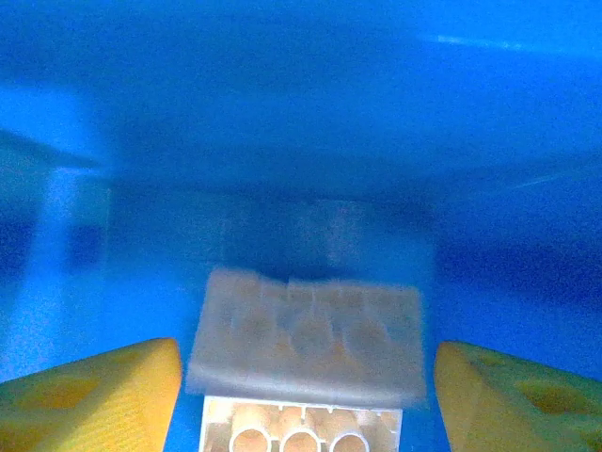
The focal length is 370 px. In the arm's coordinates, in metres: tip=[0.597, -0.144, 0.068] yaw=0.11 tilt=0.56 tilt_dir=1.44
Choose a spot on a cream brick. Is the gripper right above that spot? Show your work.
Cream brick: pixel (307, 344)
Going straight down, the gripper lands at: (294, 336)
Gap right in the image ≈ 0.004 m
Gap up in the image ≈ -0.002 m
Image right, in the arm's axes = (cos(yaw), sin(yaw)) = (cos(0.11), sin(0.11)) = (0.994, 0.110)
Image up, in the arm's axes = (-sin(yaw), cos(yaw)) = (-0.110, 0.994)
Move = gap right × image right + gap up × image up = 0.004 × (0.994, 0.110) + (-0.002) × (-0.110, 0.994) = (0.004, -0.002) m
New position = tip + move = (0.597, -0.144) + (0.004, -0.002) = (0.601, -0.146) m
Length of the move = √(0.004² + (-0.002)²) = 0.004 m
Lined up (within 0.02 m)? 0.004 < 0.02, so yes
